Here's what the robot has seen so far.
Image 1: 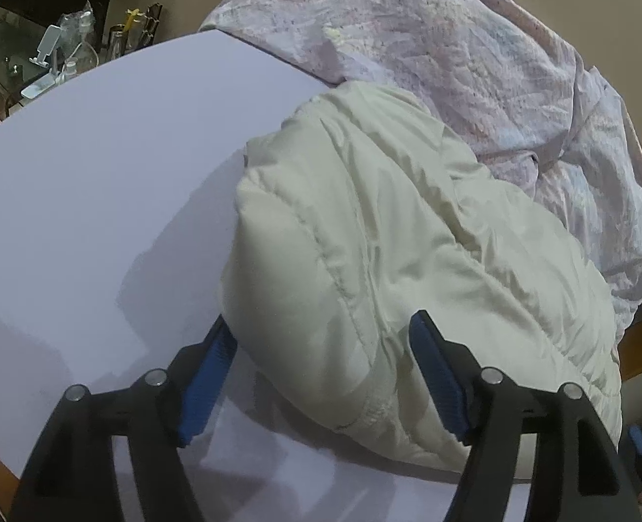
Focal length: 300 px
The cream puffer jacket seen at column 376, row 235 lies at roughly 137 mm from the camera.
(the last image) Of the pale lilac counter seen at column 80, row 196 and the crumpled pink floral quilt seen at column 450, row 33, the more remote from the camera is the crumpled pink floral quilt.
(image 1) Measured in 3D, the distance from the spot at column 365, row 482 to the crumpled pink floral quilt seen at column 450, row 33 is 491 mm.
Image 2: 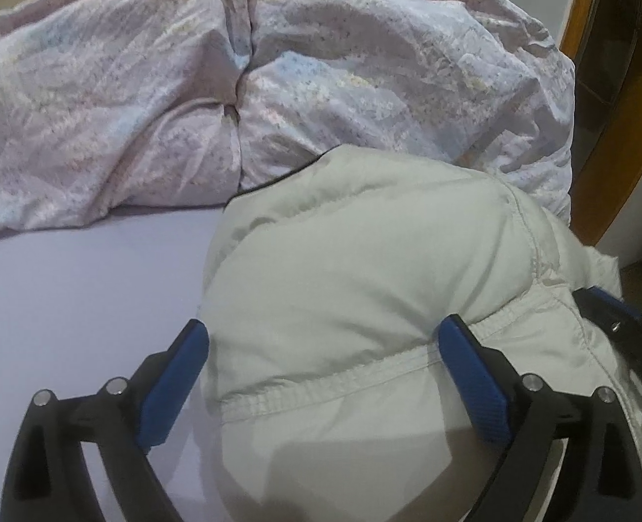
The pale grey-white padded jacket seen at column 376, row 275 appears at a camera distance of 118 mm.
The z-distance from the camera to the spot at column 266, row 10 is 240 mm.
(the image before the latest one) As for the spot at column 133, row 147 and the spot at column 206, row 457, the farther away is the spot at column 133, row 147.
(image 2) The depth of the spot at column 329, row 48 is 275 mm.
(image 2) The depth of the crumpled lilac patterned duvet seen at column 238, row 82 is 297 mm.
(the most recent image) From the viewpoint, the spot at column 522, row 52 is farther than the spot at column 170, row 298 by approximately 79 mm.
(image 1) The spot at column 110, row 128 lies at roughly 173 mm from the camera.
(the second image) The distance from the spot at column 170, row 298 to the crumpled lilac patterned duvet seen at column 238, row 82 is 248 mm.
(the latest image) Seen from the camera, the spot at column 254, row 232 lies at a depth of 142 mm.
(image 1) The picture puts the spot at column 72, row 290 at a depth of 119 mm.
